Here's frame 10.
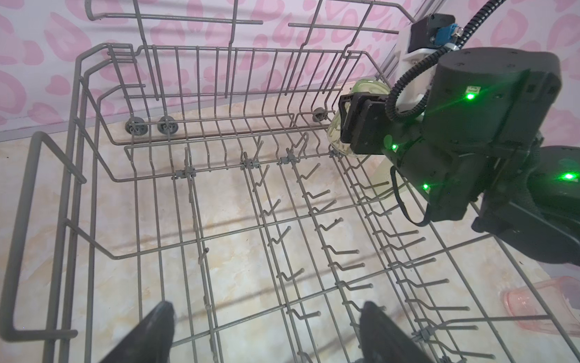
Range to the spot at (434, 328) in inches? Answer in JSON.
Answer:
{"estimate_in": 14.9}
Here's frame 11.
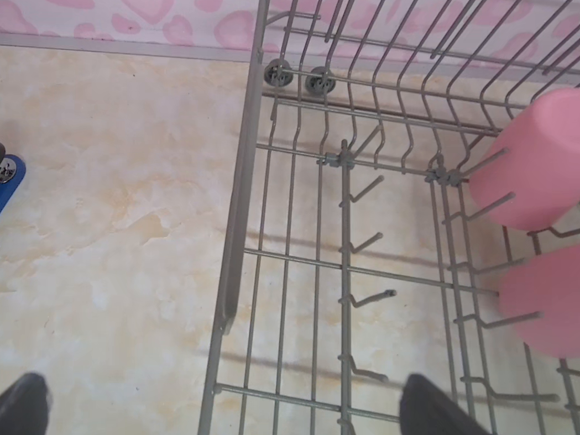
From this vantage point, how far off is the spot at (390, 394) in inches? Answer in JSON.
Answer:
{"estimate_in": 14.4}
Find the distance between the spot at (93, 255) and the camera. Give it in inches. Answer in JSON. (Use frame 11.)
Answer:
{"estimate_in": 13.4}
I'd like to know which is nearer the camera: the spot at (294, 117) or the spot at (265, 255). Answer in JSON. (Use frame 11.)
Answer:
{"estimate": "spot at (265, 255)"}
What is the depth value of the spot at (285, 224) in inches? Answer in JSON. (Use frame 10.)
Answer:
{"estimate_in": 15.9}
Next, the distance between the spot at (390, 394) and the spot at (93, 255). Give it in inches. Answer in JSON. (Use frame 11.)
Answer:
{"estimate_in": 11.8}
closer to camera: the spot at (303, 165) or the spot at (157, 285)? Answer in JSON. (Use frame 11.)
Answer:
{"estimate": "spot at (157, 285)"}
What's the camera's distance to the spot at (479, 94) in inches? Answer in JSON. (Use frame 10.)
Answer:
{"estimate_in": 7.0}
